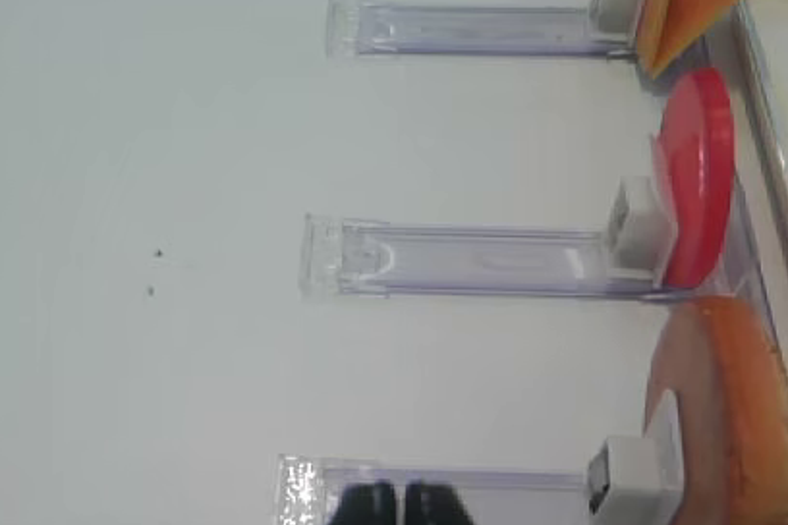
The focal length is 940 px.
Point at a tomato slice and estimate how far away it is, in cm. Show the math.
Pixel: (696, 124)
Opposite edges: (695, 70), (701, 282)
Span in pixels = sqrt((701 - 695)^2 + (282 - 70)^2) = 212 px
Real span ≈ 7.6 cm
Distance from the camera = focal length * real span / span in pixels = 940 * 7.6 / 212 = 33.7 cm
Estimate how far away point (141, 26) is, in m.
0.484
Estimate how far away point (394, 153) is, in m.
0.425
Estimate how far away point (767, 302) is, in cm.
36.0
